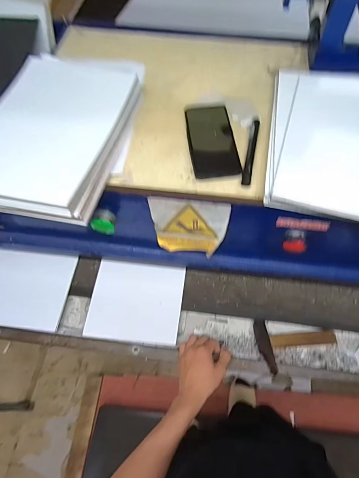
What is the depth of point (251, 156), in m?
0.486
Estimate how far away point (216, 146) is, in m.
0.497
